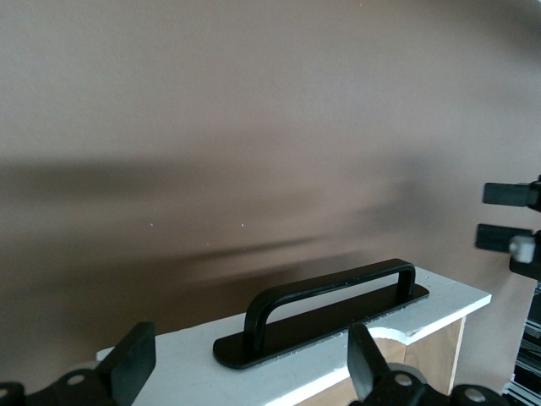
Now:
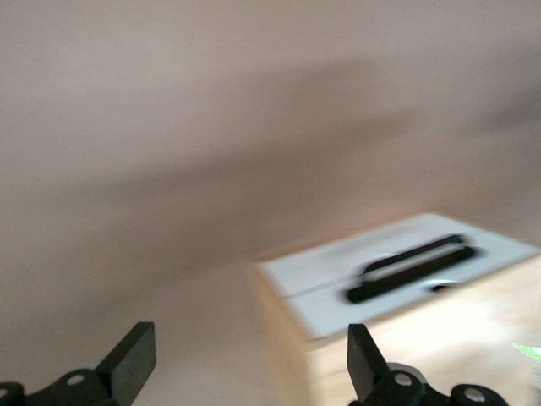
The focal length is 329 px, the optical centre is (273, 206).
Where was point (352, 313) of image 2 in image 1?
out of view
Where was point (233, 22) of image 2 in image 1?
[70, 22]
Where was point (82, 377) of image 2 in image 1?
on the gripper
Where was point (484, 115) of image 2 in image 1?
[394, 211]
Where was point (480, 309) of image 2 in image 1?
out of view
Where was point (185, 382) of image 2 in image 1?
out of view
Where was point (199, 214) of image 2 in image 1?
out of view
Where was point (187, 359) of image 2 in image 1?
out of view
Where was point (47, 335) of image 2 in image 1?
out of view
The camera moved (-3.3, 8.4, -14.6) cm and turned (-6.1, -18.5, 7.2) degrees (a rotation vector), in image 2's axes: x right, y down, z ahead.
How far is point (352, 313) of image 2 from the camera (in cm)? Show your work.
In image 1: out of view, so can't triangulate
Estimated depth ≈ 35.0 cm
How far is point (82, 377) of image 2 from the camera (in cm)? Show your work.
In image 1: it moves with the camera, so can't triangulate
Estimated depth ≈ 10.5 cm
